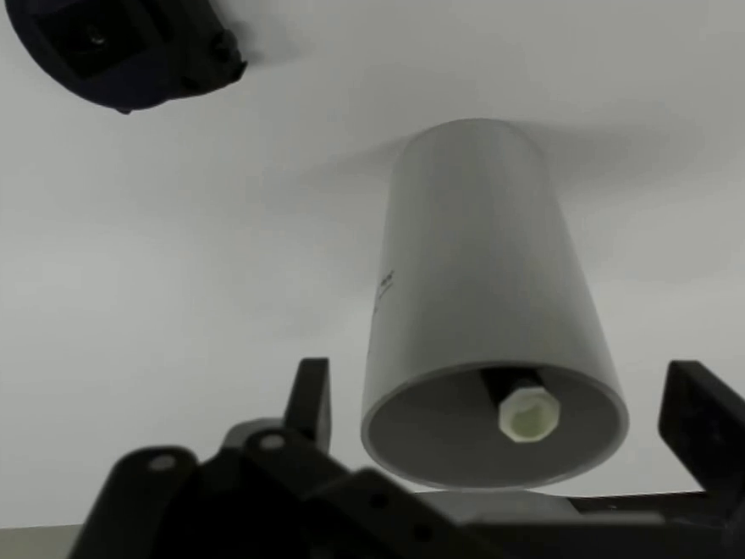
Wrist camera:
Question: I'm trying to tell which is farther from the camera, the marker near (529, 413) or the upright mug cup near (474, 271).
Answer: That's the upright mug cup.

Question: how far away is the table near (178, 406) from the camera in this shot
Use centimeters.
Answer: 44.4 centimeters, roughly.

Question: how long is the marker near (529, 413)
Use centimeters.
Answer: I'd guess 2.1 centimeters.

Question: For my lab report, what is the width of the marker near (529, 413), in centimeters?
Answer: About 1.4 centimeters.

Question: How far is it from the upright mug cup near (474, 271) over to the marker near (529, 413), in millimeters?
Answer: Best guess: 52 millimeters.

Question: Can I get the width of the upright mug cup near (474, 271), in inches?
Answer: It's about 3.0 inches across.

